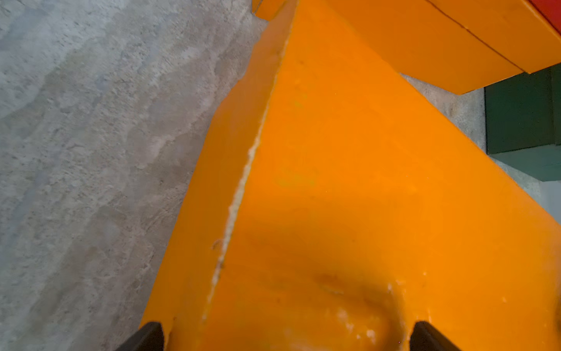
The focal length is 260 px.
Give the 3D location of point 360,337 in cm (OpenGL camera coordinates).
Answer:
(2.7, -5.1, -8.5)

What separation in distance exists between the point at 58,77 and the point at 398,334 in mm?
202

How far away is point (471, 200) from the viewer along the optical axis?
0.450 ft

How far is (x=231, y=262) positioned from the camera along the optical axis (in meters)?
0.069

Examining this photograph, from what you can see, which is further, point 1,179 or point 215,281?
point 1,179

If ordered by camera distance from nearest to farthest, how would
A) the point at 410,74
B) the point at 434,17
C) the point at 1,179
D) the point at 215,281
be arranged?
1. the point at 215,281
2. the point at 1,179
3. the point at 434,17
4. the point at 410,74

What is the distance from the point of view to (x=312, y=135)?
0.290ft

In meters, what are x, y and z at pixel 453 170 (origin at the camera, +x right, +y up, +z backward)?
(0.090, 0.002, -0.132)

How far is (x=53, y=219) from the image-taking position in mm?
139

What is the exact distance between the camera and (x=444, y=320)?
4.26 inches

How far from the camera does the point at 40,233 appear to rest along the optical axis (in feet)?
0.446

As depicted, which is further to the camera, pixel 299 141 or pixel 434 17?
pixel 434 17

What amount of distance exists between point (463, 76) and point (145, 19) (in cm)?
33.7

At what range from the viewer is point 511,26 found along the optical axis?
22.5 cm

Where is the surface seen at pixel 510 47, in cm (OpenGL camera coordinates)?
(22.9, 11.9, -25.3)

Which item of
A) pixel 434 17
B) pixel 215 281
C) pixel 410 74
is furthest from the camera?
pixel 410 74

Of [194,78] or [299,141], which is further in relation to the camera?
[194,78]

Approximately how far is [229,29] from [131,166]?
0.117m

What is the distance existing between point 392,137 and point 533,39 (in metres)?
0.255

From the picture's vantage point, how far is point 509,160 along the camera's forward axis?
1.328ft

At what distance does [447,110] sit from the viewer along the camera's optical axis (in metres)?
0.344

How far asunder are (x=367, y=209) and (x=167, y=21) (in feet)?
0.565

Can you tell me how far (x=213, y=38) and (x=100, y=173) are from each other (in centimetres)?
11.3
